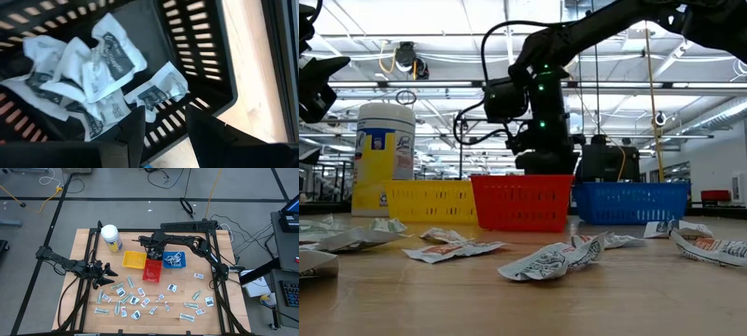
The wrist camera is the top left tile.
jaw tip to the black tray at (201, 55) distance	0.050 meters.
